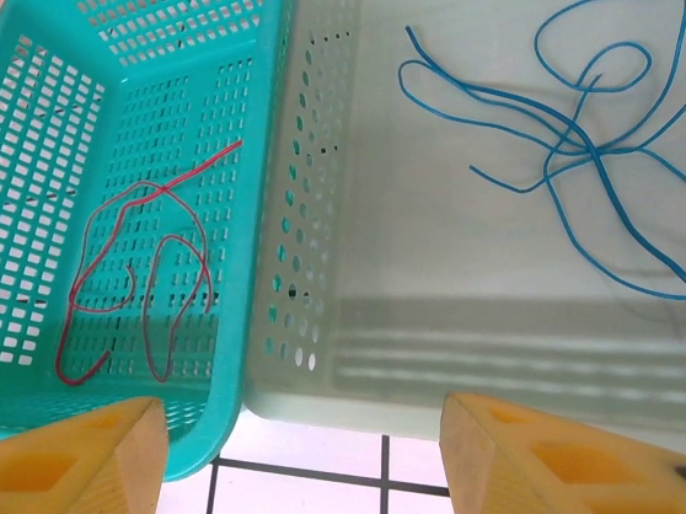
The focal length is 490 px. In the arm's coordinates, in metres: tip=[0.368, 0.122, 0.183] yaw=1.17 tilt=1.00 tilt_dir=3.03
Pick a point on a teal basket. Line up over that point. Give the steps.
Teal basket: pixel (133, 58)
Where the gripper would land: (448, 459)
Gap right in the image ≈ -0.216 m
Gap up in the image ≈ 0.332 m
Image right, in the arm's axes = (cos(yaw), sin(yaw)) = (cos(1.17), sin(1.17)) = (0.390, 0.921)
Image up, in the arm's axes = (-sin(yaw), cos(yaw)) = (-0.921, 0.390)
Move = gap right × image right + gap up × image up = -0.216 × (0.390, 0.921) + 0.332 × (-0.921, 0.390) = (-0.390, -0.069) m
Target = tip + move = (0.368, 0.122) + (-0.390, -0.069) = (-0.022, 0.053) m
Length of the move = √((-0.390)² + (-0.069)²) = 0.396 m
Already lined up (within 0.02 m)? 0.396 ≥ 0.02, so no
